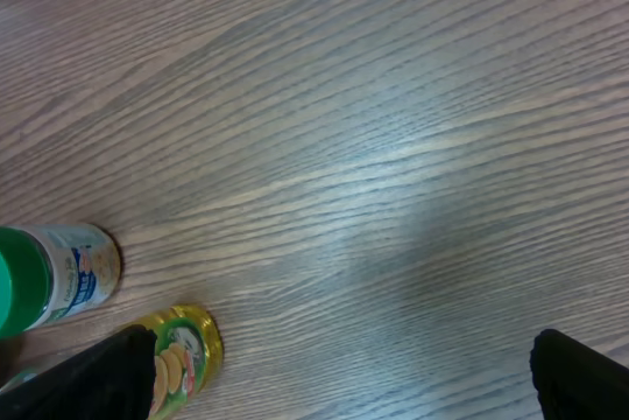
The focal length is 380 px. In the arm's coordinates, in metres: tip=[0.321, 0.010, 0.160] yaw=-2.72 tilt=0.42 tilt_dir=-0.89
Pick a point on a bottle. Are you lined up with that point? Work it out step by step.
Bottle: at (50, 264)
Going straight down, the gripper lands at: (380, 253)
Gap right in the picture ≈ -0.200 m
Gap up in the picture ≈ -0.003 m
Picture right, in the arm's axes = (cos(yaw), sin(yaw)) = (cos(-2.72), sin(-2.72)) = (-0.912, -0.409)
Picture up, in the arm's axes = (-sin(yaw), cos(yaw)) = (0.409, -0.912)
Move = gap right × picture right + gap up × picture up = -0.200 × (-0.912, -0.409) + (-0.003) × (0.409, -0.912) = (0.181, 0.085) m
Target = tip + move = (0.321, 0.010) + (0.181, 0.085) = (0.502, 0.095) m
Distance to move = √(0.181² + 0.085²) = 0.200 m
Lined up (within 0.02 m)? 0.200 ≥ 0.02, so no
